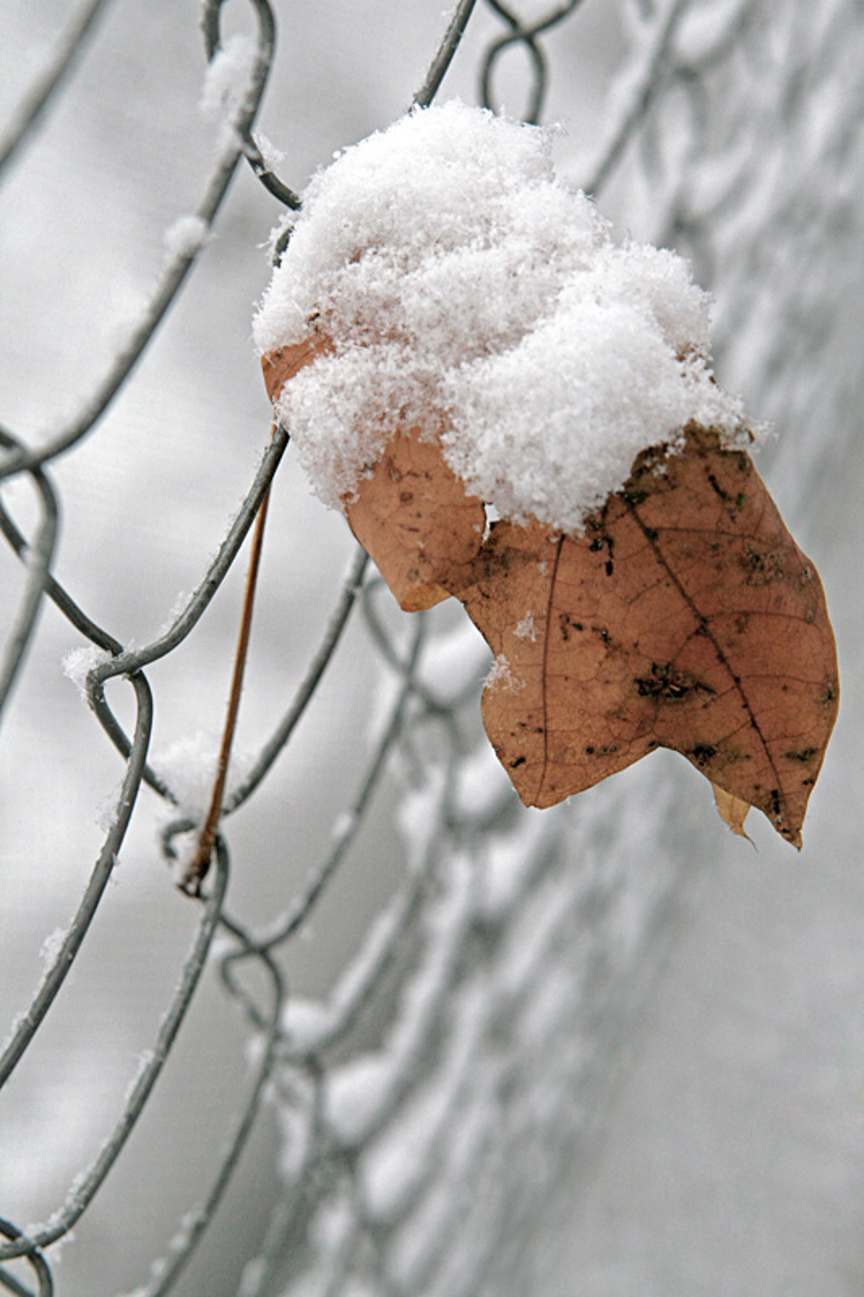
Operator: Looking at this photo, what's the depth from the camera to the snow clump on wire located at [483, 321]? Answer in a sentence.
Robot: The distance between the lens and the snow clump on wire located at [483, 321] is 17.5 centimetres.
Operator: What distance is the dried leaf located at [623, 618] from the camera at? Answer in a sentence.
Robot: The dried leaf located at [623, 618] is at a depth of 17.8 centimetres.
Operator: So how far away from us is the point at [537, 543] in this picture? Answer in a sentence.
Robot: The camera is separated from the point at [537, 543] by 17.6 centimetres.
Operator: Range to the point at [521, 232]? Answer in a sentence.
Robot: The depth of the point at [521, 232] is 17.8 centimetres.
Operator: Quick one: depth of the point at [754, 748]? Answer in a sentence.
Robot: The camera sees the point at [754, 748] at a depth of 17.9 centimetres.
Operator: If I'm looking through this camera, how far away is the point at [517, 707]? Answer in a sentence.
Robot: The point at [517, 707] is at a depth of 17.9 centimetres.
